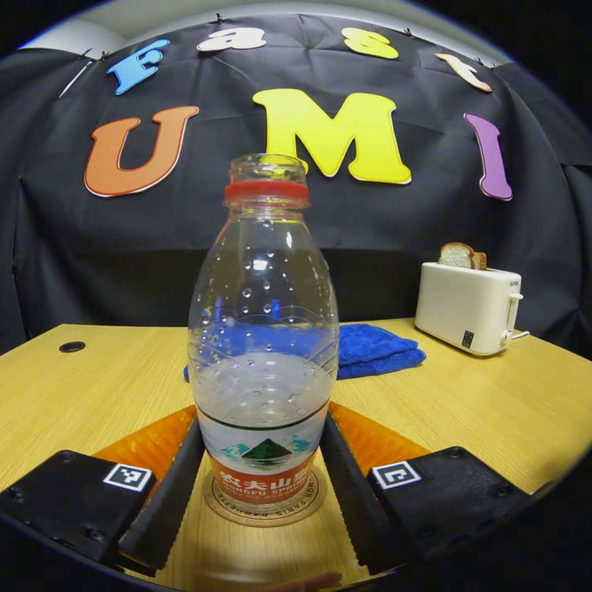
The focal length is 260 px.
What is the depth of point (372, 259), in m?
0.469
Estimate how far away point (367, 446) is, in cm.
8.8
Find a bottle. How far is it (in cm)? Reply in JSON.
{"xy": [265, 327], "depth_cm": 8.3}
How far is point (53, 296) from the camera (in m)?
0.501
